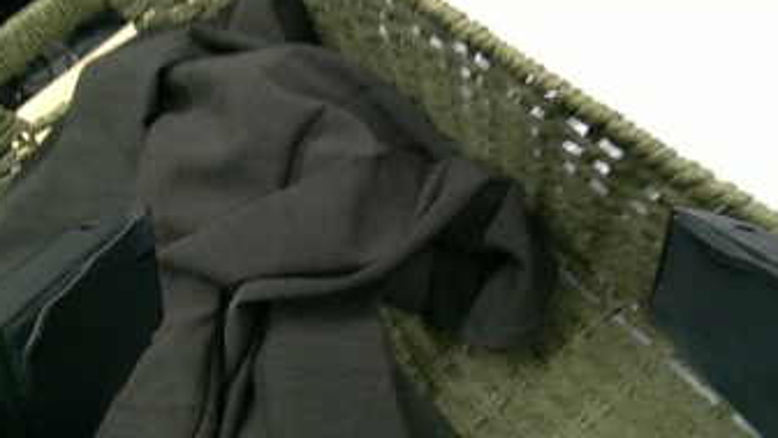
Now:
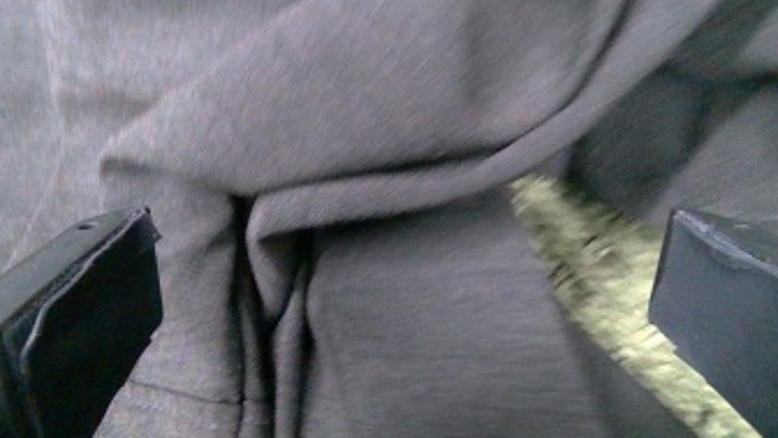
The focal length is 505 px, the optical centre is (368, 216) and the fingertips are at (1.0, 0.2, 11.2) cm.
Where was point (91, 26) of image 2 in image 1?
[169, 191]
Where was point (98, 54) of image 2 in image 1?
[167, 205]
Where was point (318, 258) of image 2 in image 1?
[266, 332]
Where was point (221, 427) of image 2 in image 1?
[186, 425]
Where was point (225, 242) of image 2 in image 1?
[210, 321]
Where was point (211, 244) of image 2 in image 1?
[202, 320]
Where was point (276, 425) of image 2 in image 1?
[221, 434]
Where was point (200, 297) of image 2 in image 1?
[189, 348]
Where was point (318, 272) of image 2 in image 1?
[264, 342]
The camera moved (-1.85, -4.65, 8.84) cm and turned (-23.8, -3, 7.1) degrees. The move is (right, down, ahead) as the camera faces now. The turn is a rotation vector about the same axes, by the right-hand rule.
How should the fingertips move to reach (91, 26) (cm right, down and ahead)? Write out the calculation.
Same point in image 1: (169, 191)
Lens distortion: small
Without the rotation = (169, 191) rotated by (23.8, 3, -7.1) degrees = (165, -7)
Shift in x = 165 − 91 = 74 px
Pixels from centre = 165 − 368 = -203 px
Depth = (focal length × move right − pixels from centre × move ahead) ÷ shift = (505 × (-1.85) − (-203) × 8.84) ÷ 74 = (-934.25 − (-1794.52)) ÷ 74 = 860.27 ÷ 74 = 11.6 cm
Right of the camera = (x − centre x) × depth ÷ focal length = (91 − 368) × 11.6 ÷ 505 = -6.4 cm
Down from the camera = (y − centre y) × depth ÷ focal length = (26 − 216) × 11.6 ÷ 505 = -4.4 cm
From the fingertips = (right, down, depth) − fingertips = (-6.4, -4.4, 11.6) − (1.0, 0.2, 11.2) = (-7.4, -4.6, 0.4) cm
Between the fingers? no
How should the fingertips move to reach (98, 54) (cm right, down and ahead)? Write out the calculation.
Same point in image 1: (167, 205)
Lens distortion: small
Without the rotation = (167, 205) rotated by (23.8, 3, -7.1) degrees = (167, 10)
Shift in x = 167 − 98 = 69 px
Pixels from centre = 167 − 368 = -201 px
Depth = (focal length × move right − pixels from centre × move ahead) ÷ shift = (505 × (-1.85) − (-201) × 8.84) ÷ 69 = (-934.25 − (-1776.84)) ÷ 69 = 842.59 ÷ 69 = 12.2 cm
Right of the camera = (x − centre x) × depth ÷ focal length = (98 − 368) × 12.2 ÷ 505 = -6.5 cm
Down from the camera = (y − centre y) × depth ÷ focal length = (54 − 216) × 12.2 ÷ 505 = -3.9 cm
From the fingertips = (right, down, depth) − fingertips = (-6.5, -3.9, 12.2) − (1.0, 0.2, 11.2) = (-7.5, -4.1, 1.0) cm
Between the fingers? no
